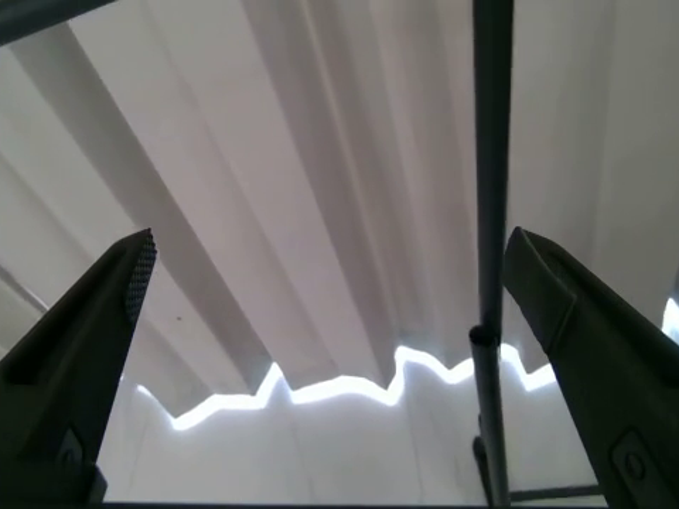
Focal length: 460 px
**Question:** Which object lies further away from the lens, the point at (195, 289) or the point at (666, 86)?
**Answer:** the point at (195, 289)

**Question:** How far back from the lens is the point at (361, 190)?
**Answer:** 34.8 inches

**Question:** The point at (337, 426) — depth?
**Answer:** 45.6 inches

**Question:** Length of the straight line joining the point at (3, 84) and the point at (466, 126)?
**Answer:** 29.8 inches

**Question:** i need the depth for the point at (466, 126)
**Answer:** 31.2 inches

